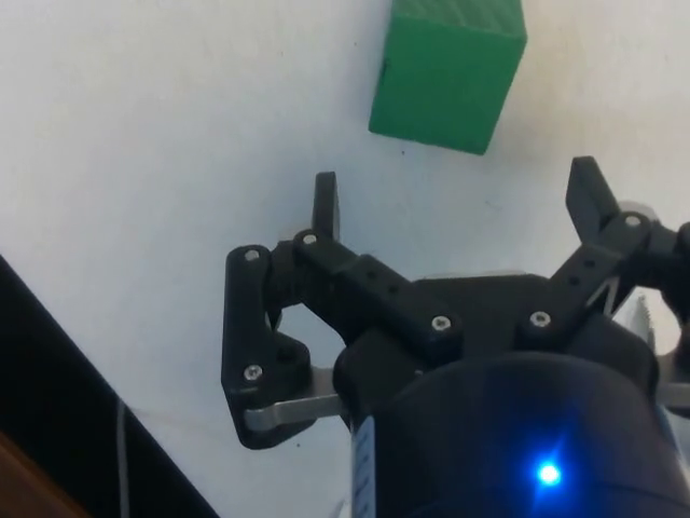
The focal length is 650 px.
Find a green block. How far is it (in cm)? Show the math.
Location: (454, 51)
Opposite edges: (384, 54), (512, 79)
Size in pixels = √((512 − 384)² + (79 − 54)²) = 130 px
Real size ≈ 4.8 cm
Distance = focal length × real size / size in pixels = 650 × 4.8 / 130 = 24.0 cm
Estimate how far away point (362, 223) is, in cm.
36.0
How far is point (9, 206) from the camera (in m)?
0.38
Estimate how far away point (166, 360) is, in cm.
46.7
